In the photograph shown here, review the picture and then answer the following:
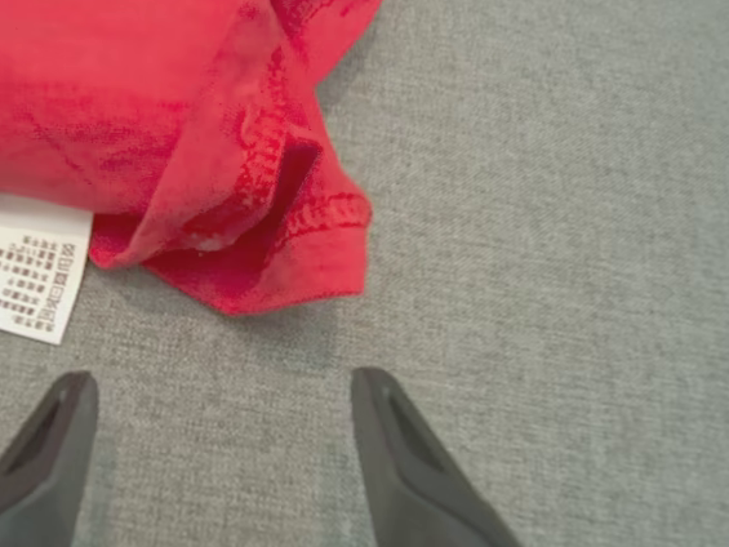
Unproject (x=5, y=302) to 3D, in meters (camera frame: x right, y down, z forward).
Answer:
(-0.075, 0.005, 0.122)

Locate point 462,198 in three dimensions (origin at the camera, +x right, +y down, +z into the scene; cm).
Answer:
(2.3, -1.8, 17.4)

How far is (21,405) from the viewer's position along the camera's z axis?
114 mm

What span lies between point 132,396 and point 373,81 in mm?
111

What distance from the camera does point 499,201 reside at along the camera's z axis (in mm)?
176

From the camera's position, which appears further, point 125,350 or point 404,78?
point 404,78

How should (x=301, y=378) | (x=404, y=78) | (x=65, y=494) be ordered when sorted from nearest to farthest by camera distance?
(x=65, y=494), (x=301, y=378), (x=404, y=78)

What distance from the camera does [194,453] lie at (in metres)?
0.121

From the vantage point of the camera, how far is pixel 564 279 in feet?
0.558

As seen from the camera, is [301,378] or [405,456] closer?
[405,456]

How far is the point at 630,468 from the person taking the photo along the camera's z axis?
151 millimetres

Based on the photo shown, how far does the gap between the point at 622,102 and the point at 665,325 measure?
7.3 centimetres

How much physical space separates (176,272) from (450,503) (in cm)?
7.7

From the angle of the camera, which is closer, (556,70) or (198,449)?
(198,449)

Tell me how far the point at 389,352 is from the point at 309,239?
39mm

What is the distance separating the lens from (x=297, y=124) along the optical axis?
0.386 feet

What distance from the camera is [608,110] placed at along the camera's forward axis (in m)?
0.207

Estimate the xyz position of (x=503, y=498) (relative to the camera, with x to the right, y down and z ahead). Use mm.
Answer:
(28, 46, 138)

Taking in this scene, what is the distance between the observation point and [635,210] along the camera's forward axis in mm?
189

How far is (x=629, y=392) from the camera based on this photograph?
0.525ft

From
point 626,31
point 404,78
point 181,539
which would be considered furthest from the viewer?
point 626,31

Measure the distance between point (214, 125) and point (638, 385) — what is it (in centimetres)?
11.3

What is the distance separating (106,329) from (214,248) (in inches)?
1.21
